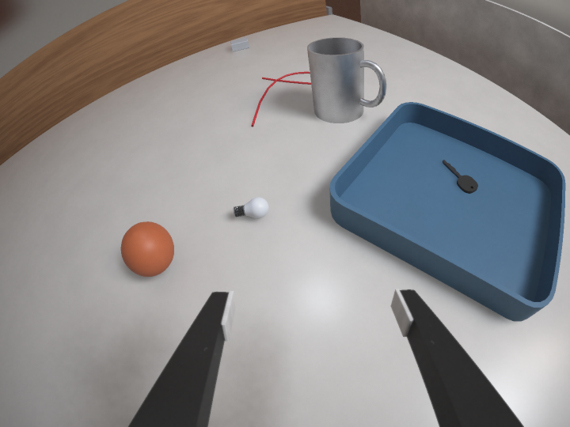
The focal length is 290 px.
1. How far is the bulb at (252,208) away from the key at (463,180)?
Roughly 244 mm in a straight line.
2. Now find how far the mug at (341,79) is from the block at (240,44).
Roughly 448 mm.
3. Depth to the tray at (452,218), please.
274 mm from the camera.
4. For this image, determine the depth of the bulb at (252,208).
301 mm, roughly.
